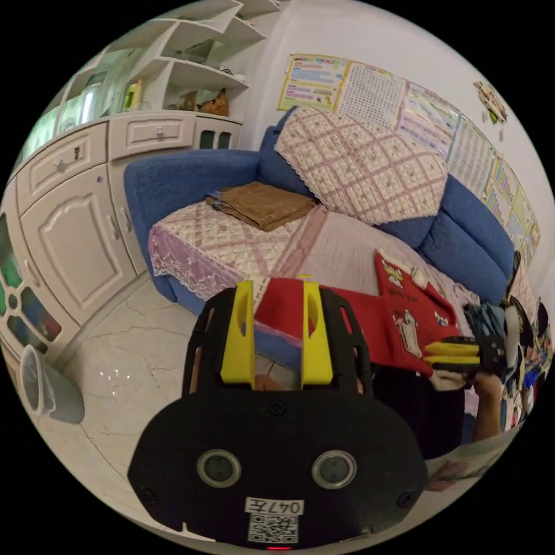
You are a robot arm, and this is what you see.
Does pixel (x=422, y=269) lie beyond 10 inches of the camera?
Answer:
yep
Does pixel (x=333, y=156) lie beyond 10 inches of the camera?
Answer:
yep
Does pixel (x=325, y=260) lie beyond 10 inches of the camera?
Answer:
yep
